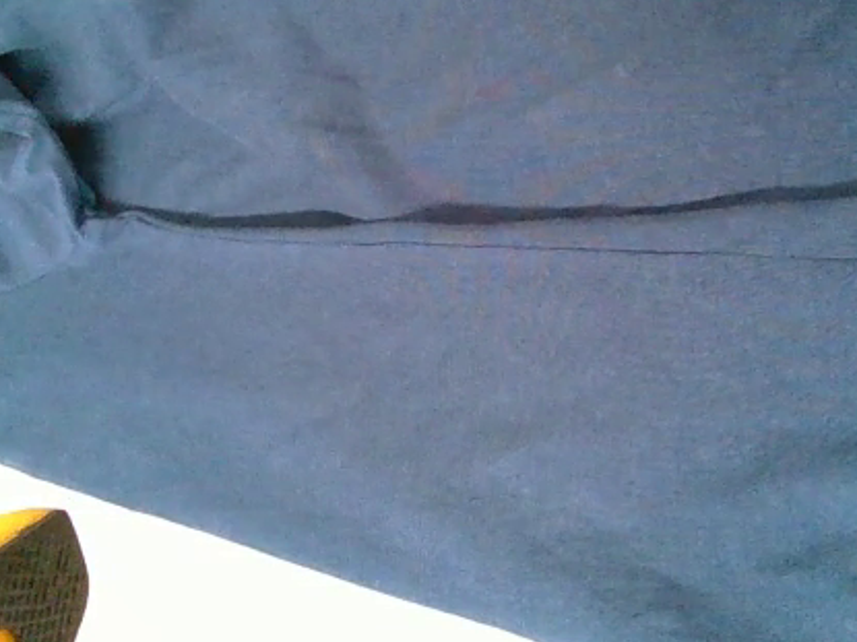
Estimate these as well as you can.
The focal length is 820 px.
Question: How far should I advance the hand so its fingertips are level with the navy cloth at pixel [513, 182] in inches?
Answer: 6.4 in.

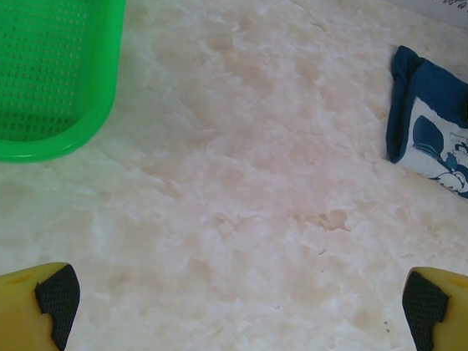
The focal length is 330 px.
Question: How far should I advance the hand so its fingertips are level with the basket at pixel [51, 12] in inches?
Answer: 13.4 in.

